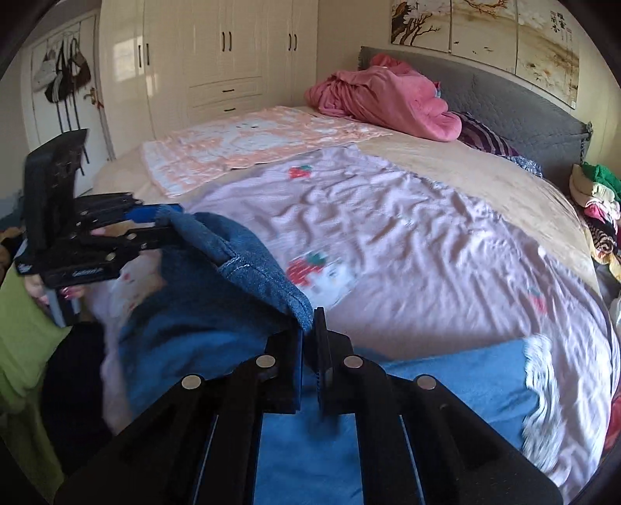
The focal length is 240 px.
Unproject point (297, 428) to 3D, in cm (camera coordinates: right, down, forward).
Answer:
(-0.9, 14.0, 15.5)

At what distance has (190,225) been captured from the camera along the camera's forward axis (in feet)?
0.52

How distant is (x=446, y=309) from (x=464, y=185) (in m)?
0.52

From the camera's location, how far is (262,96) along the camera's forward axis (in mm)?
2069

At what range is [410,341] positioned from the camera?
232 millimetres

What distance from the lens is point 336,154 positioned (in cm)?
60.6

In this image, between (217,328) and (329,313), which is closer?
(217,328)

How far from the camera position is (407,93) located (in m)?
0.87

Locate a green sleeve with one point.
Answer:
(19, 330)

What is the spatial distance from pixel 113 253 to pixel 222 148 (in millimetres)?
703

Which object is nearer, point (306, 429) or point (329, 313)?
point (306, 429)

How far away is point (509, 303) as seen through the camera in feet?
0.84

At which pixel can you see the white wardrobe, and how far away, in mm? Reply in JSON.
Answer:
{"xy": [217, 66], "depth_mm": 1556}

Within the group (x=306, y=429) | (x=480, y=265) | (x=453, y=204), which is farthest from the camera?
(x=453, y=204)

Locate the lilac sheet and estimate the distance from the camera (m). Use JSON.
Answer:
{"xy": [427, 241], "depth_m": 0.351}

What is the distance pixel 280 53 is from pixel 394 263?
266.6 cm

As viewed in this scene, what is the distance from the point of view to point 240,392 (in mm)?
61

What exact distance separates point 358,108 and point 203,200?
3.701 feet

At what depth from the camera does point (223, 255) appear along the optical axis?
13.5 centimetres

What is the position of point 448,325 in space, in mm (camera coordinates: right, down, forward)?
(168, 84, 241)
